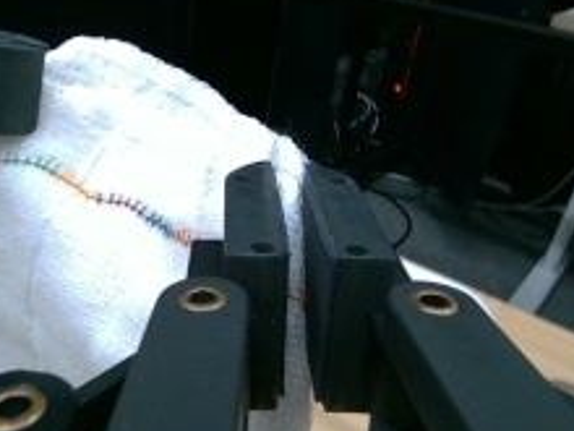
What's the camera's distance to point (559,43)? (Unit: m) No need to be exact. ~0.96 m
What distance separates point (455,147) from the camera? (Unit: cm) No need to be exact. ~174 cm
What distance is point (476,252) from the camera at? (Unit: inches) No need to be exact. ~70 in
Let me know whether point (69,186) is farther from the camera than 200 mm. no
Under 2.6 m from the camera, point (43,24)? yes
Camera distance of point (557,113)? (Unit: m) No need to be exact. ~1.90 m
